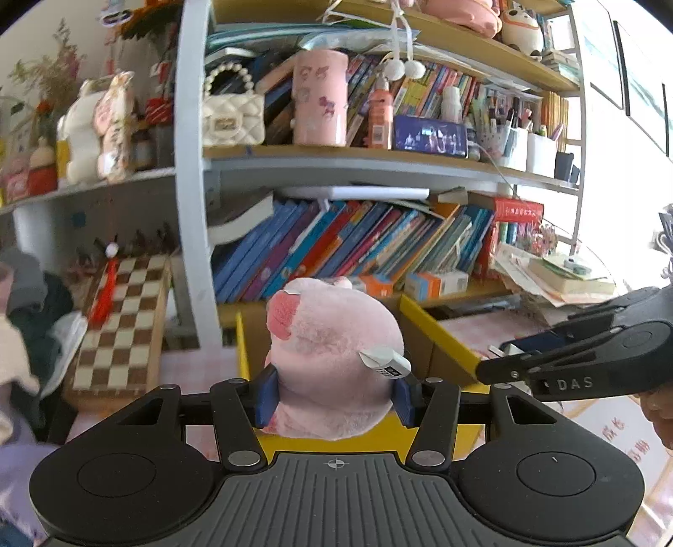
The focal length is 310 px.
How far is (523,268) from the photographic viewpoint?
25.09 inches

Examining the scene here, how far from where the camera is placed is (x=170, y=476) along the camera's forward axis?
0.05 m

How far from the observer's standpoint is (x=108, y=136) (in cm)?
31.6

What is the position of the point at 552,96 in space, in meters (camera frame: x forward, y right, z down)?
(0.576, 0.579, -0.522)

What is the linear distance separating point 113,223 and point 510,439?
0.85 metres

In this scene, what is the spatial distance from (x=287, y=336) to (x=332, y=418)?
0.04 m

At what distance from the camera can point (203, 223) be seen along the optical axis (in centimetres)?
43.9

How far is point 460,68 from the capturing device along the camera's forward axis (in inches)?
20.20

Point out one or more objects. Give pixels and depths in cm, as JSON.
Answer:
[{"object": "white tag", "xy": [385, 362], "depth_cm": 10.9}]

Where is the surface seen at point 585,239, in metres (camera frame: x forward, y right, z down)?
(0.687, 0.714, -0.146)

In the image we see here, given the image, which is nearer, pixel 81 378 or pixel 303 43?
pixel 81 378

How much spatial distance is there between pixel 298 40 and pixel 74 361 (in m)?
0.60

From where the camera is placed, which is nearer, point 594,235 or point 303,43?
point 303,43

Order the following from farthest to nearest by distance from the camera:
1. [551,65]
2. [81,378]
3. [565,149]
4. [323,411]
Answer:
[565,149]
[551,65]
[81,378]
[323,411]

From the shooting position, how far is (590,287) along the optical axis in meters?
0.52

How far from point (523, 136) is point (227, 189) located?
0.68 meters

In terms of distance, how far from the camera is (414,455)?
0.06 meters

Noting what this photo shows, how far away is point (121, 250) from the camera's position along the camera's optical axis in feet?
2.01
